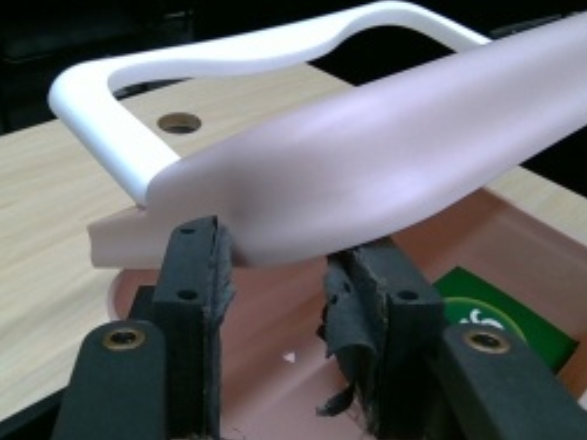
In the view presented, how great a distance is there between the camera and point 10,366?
30.3 cm

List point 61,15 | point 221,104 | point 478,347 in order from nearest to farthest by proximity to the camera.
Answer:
point 478,347
point 221,104
point 61,15

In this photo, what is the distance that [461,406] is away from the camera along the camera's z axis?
6.6 centimetres

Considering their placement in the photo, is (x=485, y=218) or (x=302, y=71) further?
(x=302, y=71)

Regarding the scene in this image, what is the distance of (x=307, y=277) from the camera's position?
333mm

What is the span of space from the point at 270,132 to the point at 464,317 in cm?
22.4

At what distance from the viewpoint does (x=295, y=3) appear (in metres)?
1.225

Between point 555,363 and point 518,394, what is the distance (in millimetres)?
237

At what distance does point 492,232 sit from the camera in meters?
0.308

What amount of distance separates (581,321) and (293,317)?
16.5cm

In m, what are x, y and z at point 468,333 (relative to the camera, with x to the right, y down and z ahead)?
(0.024, 0.016, 0.074)

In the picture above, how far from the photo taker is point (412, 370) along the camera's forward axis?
7.9 centimetres

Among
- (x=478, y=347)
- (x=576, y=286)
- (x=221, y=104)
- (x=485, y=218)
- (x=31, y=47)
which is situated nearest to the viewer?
(x=478, y=347)

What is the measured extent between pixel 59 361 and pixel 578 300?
306 mm

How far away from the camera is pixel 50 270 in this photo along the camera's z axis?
1.218 feet

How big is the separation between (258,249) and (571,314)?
0.249 meters

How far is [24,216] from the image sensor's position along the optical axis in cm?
41.3

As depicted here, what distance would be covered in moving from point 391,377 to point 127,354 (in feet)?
0.131

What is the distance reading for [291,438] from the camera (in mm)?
298

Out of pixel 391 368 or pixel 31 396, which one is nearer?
pixel 391 368

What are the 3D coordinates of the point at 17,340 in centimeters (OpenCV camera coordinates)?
(-18.6, 8.1, 31.9)

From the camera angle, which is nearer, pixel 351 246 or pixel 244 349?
pixel 351 246

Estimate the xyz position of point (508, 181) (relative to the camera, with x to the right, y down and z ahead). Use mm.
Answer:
(219, -39, 552)
